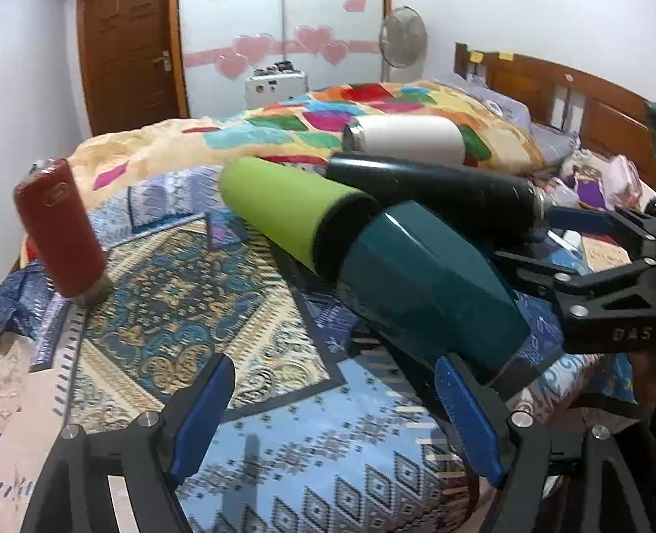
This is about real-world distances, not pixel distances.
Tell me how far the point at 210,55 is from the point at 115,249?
1955mm

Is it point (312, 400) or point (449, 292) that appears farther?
point (312, 400)

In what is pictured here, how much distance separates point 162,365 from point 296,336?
0.09 metres

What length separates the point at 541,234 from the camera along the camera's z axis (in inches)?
8.69

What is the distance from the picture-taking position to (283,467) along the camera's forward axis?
0.12 metres

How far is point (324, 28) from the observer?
1.68m

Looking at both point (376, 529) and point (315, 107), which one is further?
point (315, 107)

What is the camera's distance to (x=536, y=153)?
0.82 meters

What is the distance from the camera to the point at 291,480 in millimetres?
111

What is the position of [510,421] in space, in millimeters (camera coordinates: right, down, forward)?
(48, 41, 62)

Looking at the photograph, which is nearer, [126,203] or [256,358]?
[256,358]

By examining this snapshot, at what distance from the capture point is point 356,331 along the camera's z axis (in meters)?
0.18

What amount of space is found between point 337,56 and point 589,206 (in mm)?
1937

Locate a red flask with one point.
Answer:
[60,228]

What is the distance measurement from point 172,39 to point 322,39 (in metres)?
1.03

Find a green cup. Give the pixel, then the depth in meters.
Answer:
[285, 216], 0.207 meters

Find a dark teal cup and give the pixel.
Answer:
(427, 294)

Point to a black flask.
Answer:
(439,191)

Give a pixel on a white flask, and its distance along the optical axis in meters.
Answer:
(405, 138), 0.307 meters

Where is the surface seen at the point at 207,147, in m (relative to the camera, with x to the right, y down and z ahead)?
(-0.231, -0.230, 0.521)

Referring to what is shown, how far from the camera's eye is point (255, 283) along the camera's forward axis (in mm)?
224

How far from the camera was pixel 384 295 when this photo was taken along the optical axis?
137 millimetres
